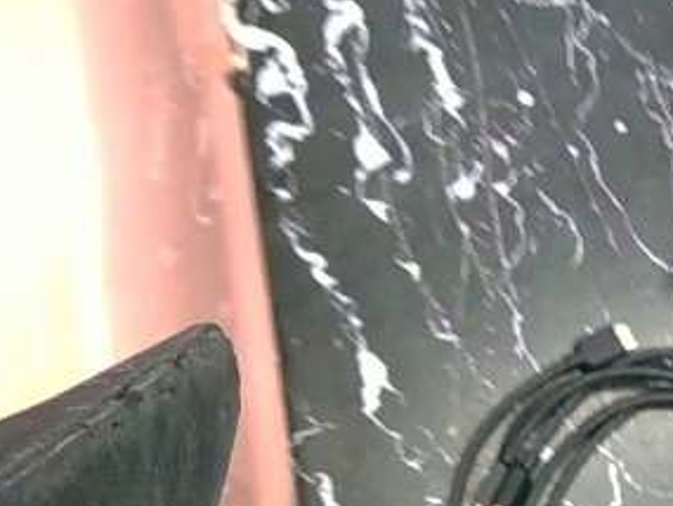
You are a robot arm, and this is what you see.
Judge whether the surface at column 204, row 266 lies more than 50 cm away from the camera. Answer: No
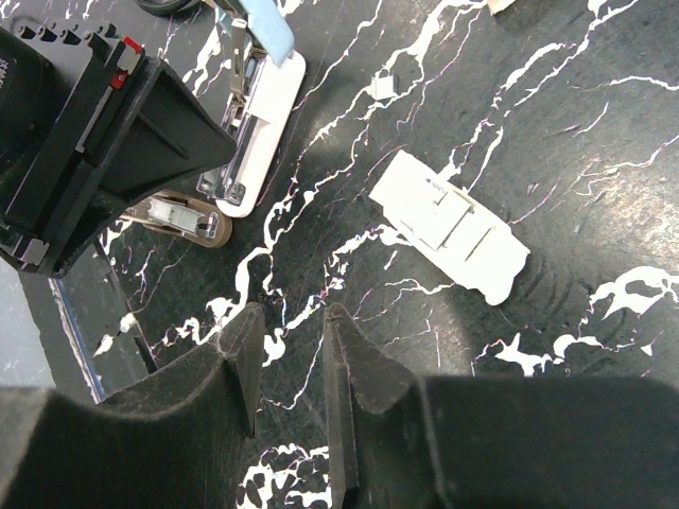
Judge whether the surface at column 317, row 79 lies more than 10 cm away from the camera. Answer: Yes
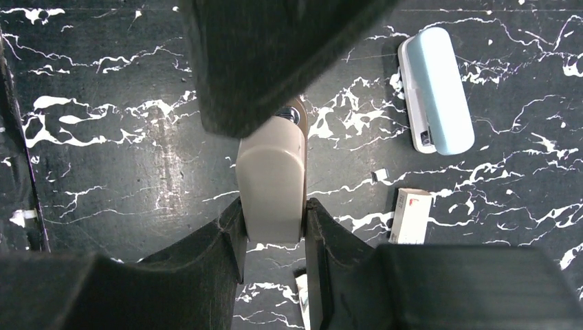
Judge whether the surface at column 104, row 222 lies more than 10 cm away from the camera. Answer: Yes
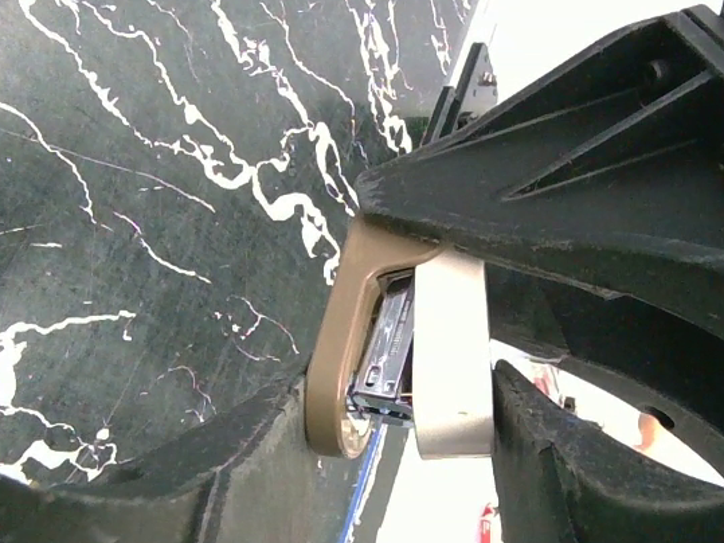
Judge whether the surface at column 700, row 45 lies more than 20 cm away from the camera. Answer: No
